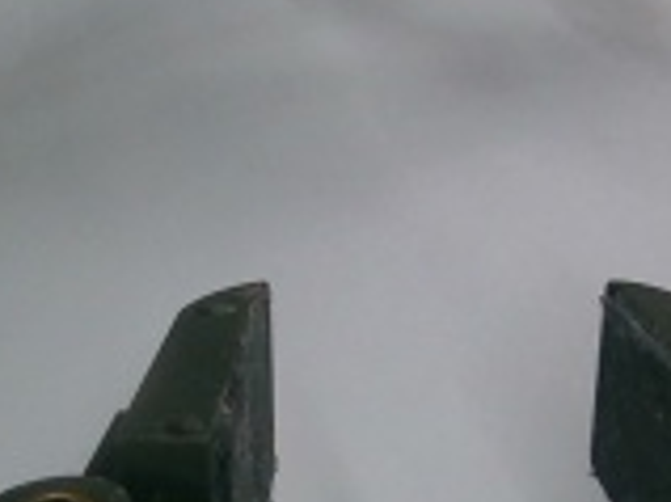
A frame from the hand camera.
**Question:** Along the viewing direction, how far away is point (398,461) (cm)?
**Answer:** 22.5 cm.

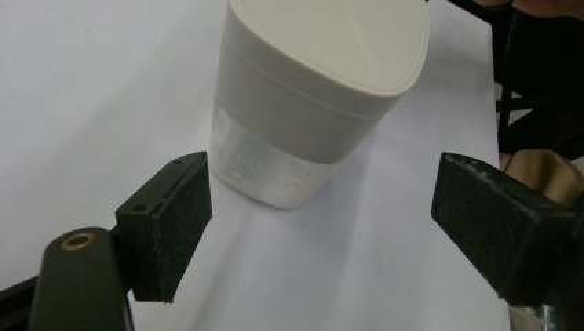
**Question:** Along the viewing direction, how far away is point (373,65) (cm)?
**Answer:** 10.4 cm.

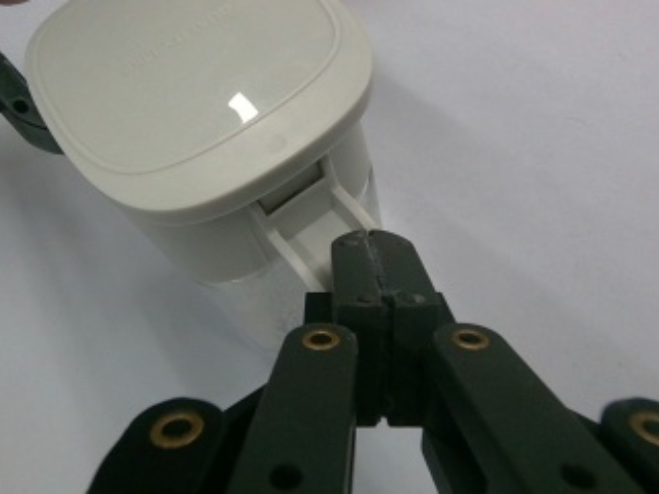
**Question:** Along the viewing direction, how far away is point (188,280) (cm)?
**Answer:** 22.0 cm.

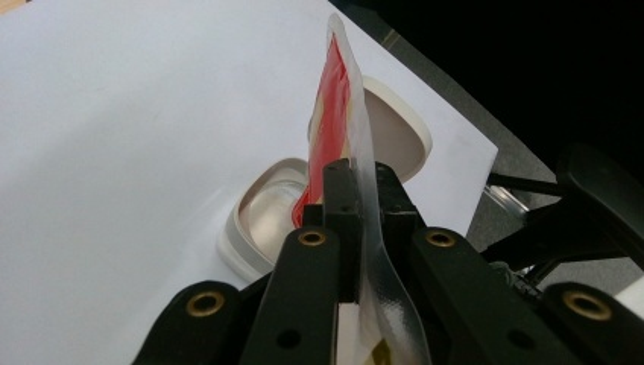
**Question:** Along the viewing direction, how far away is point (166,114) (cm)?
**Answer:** 31.5 cm.

